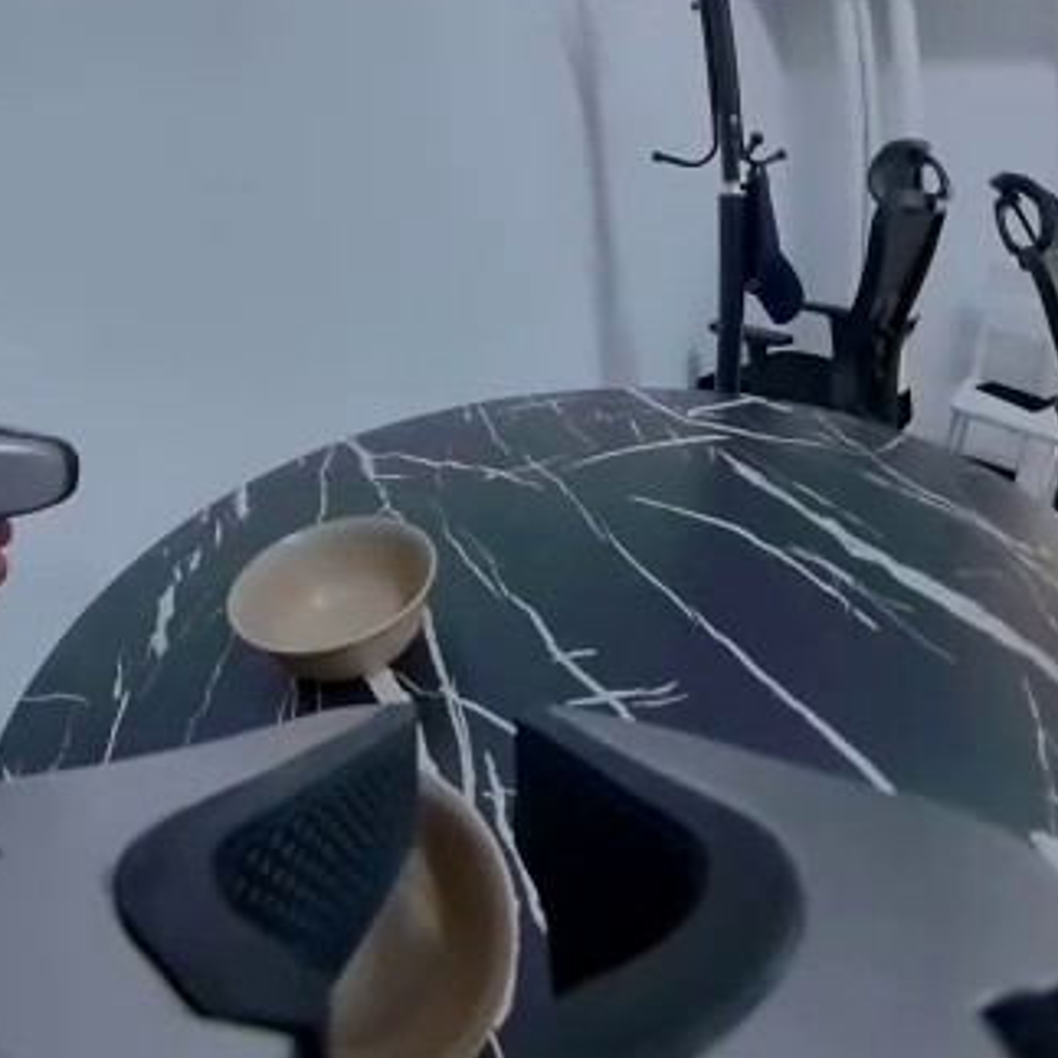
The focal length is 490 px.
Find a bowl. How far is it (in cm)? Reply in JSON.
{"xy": [332, 601], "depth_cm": 30.0}
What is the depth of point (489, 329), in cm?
94.6
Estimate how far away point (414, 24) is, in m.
0.67
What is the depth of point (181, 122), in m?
0.54
